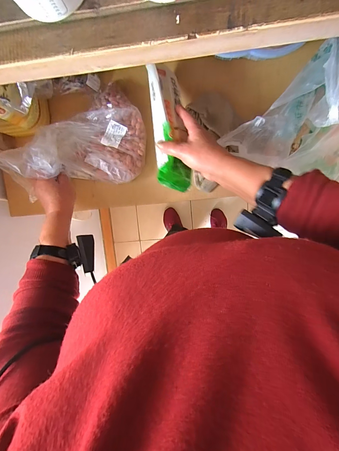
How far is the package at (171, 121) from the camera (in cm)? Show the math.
Edge pixels: (163, 67), (176, 191)
Actual size ≈ 23.4 cm
Size in the image = √((176 − 163)² + (191 − 67)²) = 125 px
Focal length ≈ 240 px
Depth = focal length × actual size ÷ size in the image = 240 × 23.4 ÷ 125 = 44.9 cm
